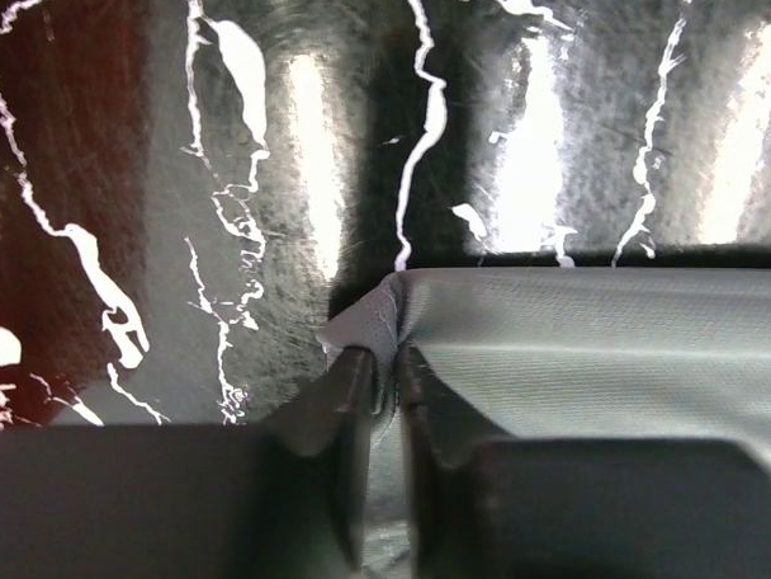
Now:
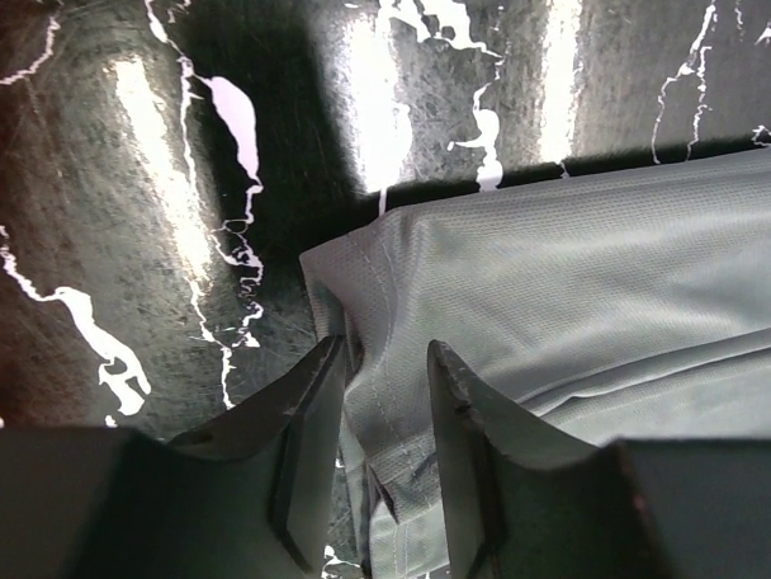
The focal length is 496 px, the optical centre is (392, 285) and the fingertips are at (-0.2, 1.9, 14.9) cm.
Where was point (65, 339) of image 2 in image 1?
[73, 277]
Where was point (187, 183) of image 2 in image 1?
[190, 137]
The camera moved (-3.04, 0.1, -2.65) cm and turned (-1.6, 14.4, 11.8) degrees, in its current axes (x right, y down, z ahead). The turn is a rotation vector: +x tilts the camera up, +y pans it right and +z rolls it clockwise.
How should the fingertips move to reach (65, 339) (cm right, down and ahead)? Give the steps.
Same point in image 1: (73, 277)
Lens distortion: small
Corrected for the turn = (73, 277) rotated by (1.6, -14.4, -11.8) degrees = (-136, 355)
Parallax in x = -136 − 65 = -201 px
Pixels from centre = -136 − 392 = -528 px
Depth = (focal length × move right − pixels from centre × move ahead) ÷ parallax = (496 × (-3.04) − (-528) × (-2.65)) ÷ (-201) = (-1507.84 − 1399.2) ÷ (-201) = -2907.04 ÷ (-201) = 14.5 cm
Right of the camera = (x − centre x) × depth ÷ focal length = (65 − 392) × 14.5 ÷ 496 = -9.6 cm
Down from the camera = (y − centre y) × depth ÷ focal length = (339 − 285) × 14.5 ÷ 496 = 1.6 cm
From the fingertips = (right, down, depth) − fingertips = (-9.6, 1.6, 14.5) − (-0.2, 1.9, 14.9) = (-9.4, -0.3, -0.4) cm
Is that point where the fingertips would close? no
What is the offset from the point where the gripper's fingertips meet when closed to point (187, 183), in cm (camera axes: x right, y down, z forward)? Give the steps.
Same point in image 1: (190, 137)
Lens distortion: small
Corrected for the turn = (190, 137) rotated by (1.6, -14.4, -11.8) degrees = (-12, 163)
Parallax in x = -12 − 187 = -199 px
Pixels from centre = -12 − 392 = -404 px
Depth = (focal length × move right − pixels from centre × move ahead) ÷ parallax = (496 × (-3.04) − (-404) × (-2.65)) ÷ (-199) = (-1507.84 − 1070.6) ÷ (-199) = -2578.44 ÷ (-199) = 13.0 cm
Right of the camera = (x − centre x) × depth ÷ focal length = (187 − 392) × 13.0 ÷ 496 = -5.4 cm
Down from the camera = (y − centre y) × depth ÷ focal length = (183 − 285) × 13.0 ÷ 496 = -2.7 cm
From the fingertips = (right, down, depth) − fingertips = (-5.4, -2.7, 13.0) − (-0.2, 1.9, 14.9) = (-5.2, -4.6, -1.9) cm
Is that point where the fingertips would close? no
